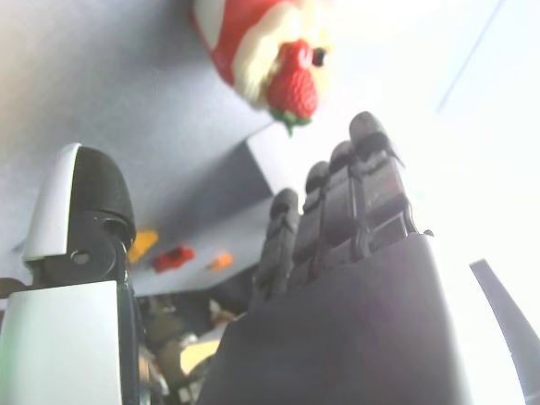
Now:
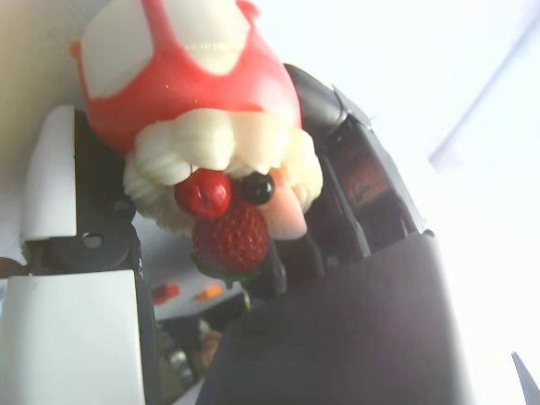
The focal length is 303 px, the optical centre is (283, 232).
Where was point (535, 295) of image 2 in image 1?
[537, 245]
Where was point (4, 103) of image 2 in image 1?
[59, 22]
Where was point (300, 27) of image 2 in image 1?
out of view
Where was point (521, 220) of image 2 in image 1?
[521, 169]
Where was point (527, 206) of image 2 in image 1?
[526, 154]
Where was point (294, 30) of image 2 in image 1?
out of view
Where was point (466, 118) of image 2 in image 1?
[465, 70]
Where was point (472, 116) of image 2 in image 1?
[471, 67]
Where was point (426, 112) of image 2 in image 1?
[425, 60]
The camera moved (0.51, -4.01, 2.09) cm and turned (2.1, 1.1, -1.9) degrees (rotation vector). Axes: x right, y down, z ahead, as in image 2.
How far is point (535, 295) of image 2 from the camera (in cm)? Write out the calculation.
In image 1: (537, 245)
Lens distortion: small
Without the rotation = (537, 245) rotated by (-2.1, -1.1, 1.9) degrees = (527, 264)
Shift in y = 264 - 295 = -31 px
Pixels from centre = 264 - 232 = 32 px
Depth = (focal length × move down - pixels from centre × move ahead) / shift = (303 × (-4.01) - 32 × 2.09) / (-31) = (-1215.03 - 66.88) / (-31) = -1281.91 / (-31) = 41.4 cm
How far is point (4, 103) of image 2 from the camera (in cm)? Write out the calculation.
In image 1: (59, 22)
Lens distortion: too large to triangulate
Depth by eye ≈ 10.3 cm
